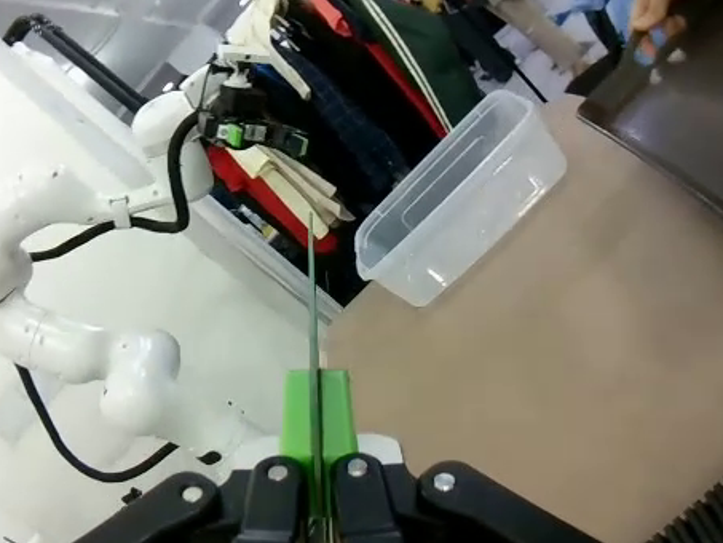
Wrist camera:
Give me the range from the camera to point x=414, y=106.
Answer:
185.5 cm
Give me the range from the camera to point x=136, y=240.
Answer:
193.7 cm
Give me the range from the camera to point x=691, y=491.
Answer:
31.2 cm
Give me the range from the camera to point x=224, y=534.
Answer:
9.8 cm
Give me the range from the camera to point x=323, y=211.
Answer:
208.0 cm
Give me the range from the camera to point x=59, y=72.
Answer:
202.5 cm
